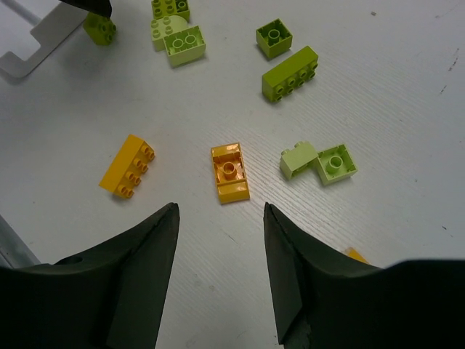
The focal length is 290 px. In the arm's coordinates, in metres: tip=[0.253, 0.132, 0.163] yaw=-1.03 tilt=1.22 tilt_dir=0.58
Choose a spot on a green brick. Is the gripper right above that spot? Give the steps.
Green brick: at (296, 70)
Where the gripper would land: (240, 242)
Offset right in the image ≈ 0.062 m
Offset up in the image ≈ 0.177 m
Image right, in the arm's axes = (cos(yaw), sin(yaw)) = (cos(-1.03), sin(-1.03)) = (0.515, -0.857)
Image up, in the arm's axes = (-sin(yaw), cos(yaw)) = (0.857, 0.515)
Move = offset right · image right + offset up · image up = 0.062 · (0.515, -0.857) + 0.177 · (0.857, 0.515) = (0.184, 0.038) m
New position = tip + move = (0.253, 0.132) + (0.184, 0.038) = (0.437, 0.170) m
Distance to move = √(0.184² + 0.038²) = 0.188 m
Lined up (within 0.02 m)? 0.188 ≥ 0.02, so no
